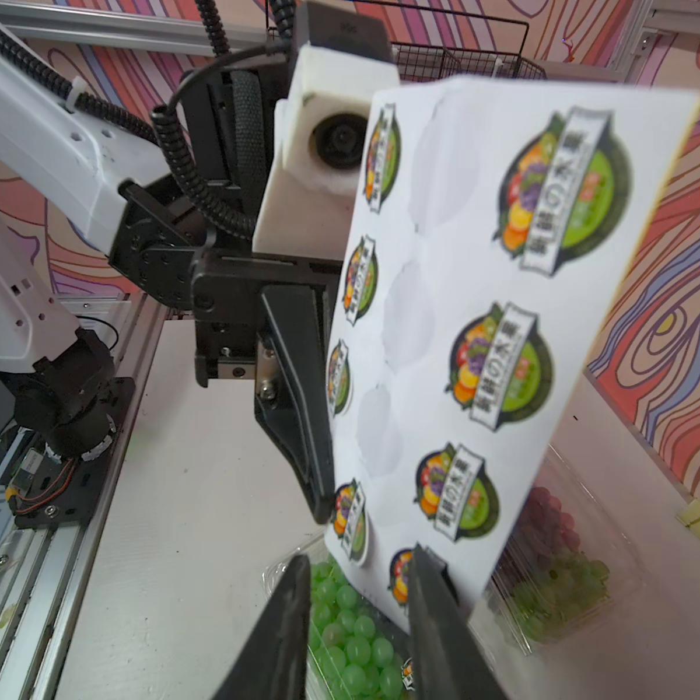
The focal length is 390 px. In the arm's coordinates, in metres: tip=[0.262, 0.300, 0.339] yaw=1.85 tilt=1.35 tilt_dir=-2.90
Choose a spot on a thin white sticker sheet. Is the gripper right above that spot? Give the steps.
Thin white sticker sheet: pixel (438, 338)
Going straight down, the gripper lands: below the image
Gap right in the image ≈ 0.006 m
Gap up in the image ≈ 0.021 m
Image right, in the arm's axes = (cos(yaw), sin(yaw)) = (cos(1.85), sin(1.85)) = (-0.276, 0.961)
Image up, in the arm's axes = (-sin(yaw), cos(yaw)) = (-0.961, -0.276)
Move = gap right · image right + gap up · image up = 0.006 · (-0.276, 0.961) + 0.021 · (-0.961, -0.276) = (-0.022, 0.000) m
Goal = tip + move = (0.262, 0.300) + (-0.022, 0.000) = (0.240, 0.300) m
Distance to move = √((-0.022)² + 0.000²) = 0.022 m
Lined up (within 0.02 m)? 0.022 ≥ 0.02, so no
